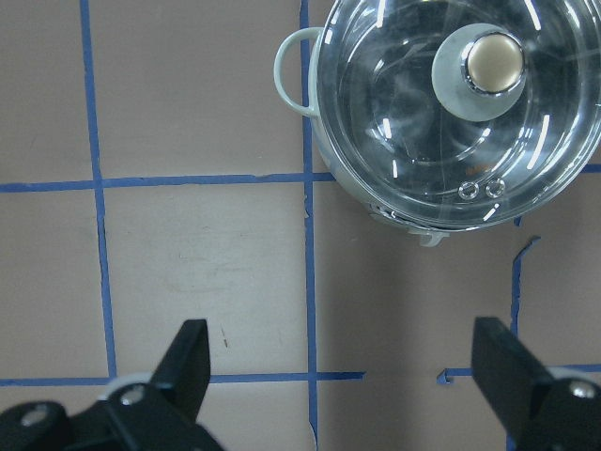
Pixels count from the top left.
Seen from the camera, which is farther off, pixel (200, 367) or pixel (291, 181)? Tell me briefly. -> Between pixel (200, 367) and pixel (291, 181), the object deeper in the scene is pixel (291, 181).
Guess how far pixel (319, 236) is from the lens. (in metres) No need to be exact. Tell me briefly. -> The depth of pixel (319, 236) is 0.50 m.
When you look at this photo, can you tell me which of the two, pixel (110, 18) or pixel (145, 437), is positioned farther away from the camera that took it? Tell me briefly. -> For pixel (110, 18) versus pixel (145, 437), the deeper object is pixel (110, 18).
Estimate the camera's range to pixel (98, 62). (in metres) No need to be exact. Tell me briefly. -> The estimated depth of pixel (98, 62) from the camera is 0.48 m.
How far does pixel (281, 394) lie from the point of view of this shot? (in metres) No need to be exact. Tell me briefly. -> Measured from the camera, pixel (281, 394) is 0.52 m away.
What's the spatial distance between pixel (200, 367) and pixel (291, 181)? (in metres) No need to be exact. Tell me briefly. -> As the crow flies, pixel (200, 367) to pixel (291, 181) is 0.37 m.
